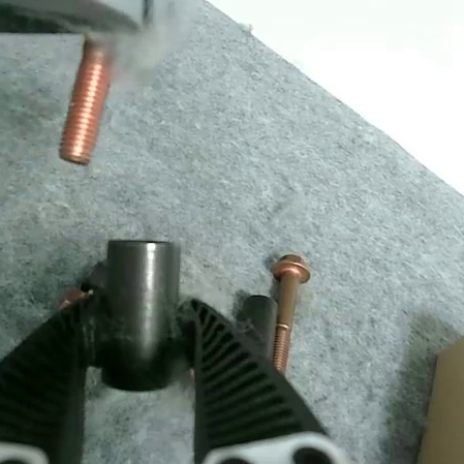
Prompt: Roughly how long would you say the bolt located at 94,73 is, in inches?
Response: 1.2

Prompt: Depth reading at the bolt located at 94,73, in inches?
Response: 4.8

